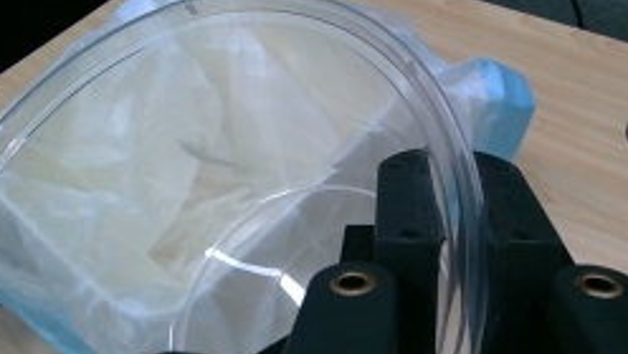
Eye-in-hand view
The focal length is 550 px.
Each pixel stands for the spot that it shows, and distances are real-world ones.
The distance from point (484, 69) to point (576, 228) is 0.144 m.
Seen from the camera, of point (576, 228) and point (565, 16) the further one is point (565, 16).
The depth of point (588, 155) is 0.355 m.
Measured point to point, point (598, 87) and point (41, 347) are 0.417 m apart.
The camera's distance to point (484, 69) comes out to 0.242 m.
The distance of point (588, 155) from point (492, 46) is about 0.135 m.
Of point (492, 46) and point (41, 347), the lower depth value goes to point (41, 347).
